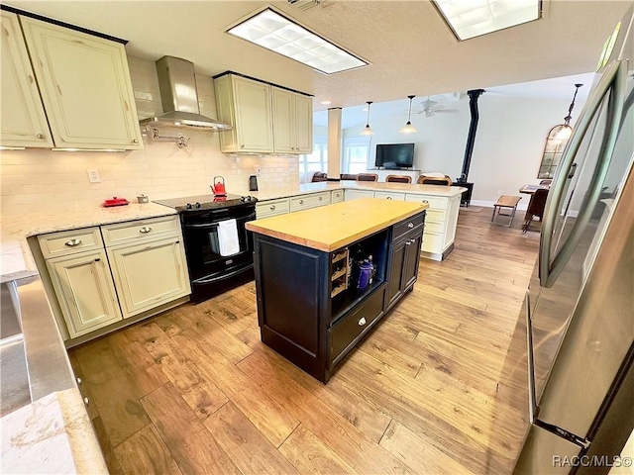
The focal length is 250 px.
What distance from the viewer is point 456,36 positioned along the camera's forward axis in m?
2.06

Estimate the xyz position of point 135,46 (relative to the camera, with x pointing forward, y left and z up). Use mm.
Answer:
(2137, 1528, 1611)

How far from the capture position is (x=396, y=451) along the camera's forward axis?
1.21 meters

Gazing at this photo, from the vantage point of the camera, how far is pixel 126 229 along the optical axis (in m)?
1.90

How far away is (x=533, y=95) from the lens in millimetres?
6195

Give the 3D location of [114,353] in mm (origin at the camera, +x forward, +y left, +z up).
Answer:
(1808, 1441, -828)

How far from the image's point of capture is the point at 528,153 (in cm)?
664

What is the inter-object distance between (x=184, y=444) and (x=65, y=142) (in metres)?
2.18

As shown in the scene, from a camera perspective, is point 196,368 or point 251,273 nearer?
point 196,368

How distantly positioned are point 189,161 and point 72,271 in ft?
5.16

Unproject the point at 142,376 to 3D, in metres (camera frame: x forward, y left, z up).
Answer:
(1.62, 1.11, -0.88)

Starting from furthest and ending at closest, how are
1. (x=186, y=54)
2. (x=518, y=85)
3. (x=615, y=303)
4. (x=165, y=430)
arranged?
(x=518, y=85) → (x=186, y=54) → (x=165, y=430) → (x=615, y=303)

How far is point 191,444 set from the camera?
1.24 meters

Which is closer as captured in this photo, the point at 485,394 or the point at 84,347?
the point at 485,394

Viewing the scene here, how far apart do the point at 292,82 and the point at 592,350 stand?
359cm

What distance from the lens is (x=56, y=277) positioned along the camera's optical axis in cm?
166

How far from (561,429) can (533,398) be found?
10 centimetres

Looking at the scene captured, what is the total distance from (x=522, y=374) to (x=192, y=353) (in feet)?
6.21

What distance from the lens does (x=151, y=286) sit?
6.95ft

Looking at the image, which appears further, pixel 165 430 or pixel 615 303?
pixel 165 430

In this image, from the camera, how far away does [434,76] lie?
3.03 meters

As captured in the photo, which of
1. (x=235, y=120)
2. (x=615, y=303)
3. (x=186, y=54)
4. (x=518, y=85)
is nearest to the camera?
(x=615, y=303)

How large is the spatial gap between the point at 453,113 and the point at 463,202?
2.72 m
